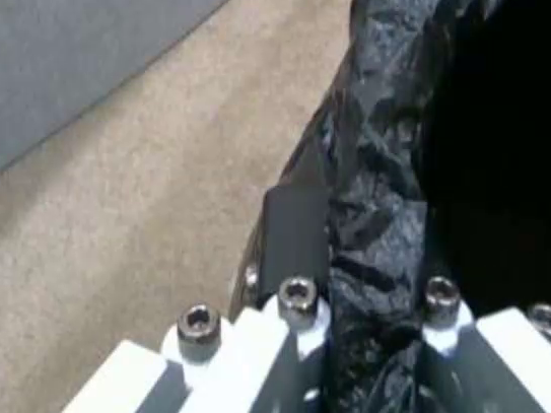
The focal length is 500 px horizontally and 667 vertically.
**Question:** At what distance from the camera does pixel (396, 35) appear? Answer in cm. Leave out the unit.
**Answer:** 10.8

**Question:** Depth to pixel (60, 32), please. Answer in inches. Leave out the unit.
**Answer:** 21.5

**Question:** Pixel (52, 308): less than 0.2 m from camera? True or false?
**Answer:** False.

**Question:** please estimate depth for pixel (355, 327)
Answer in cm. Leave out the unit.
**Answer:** 9.2

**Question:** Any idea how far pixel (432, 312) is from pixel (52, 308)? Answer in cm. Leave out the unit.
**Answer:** 48.9

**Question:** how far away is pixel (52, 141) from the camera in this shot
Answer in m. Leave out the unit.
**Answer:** 0.606

